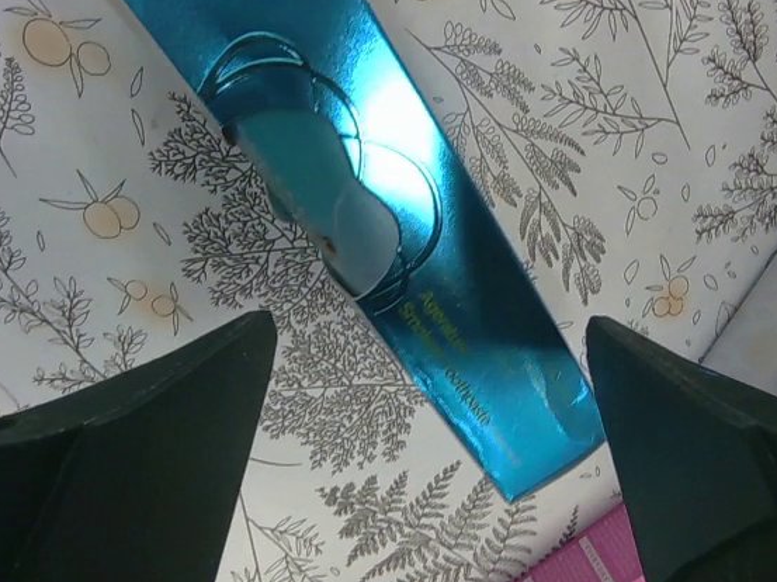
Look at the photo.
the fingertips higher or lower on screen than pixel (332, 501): higher
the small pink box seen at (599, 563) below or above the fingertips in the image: below
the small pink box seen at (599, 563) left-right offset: 7.0 cm to the right
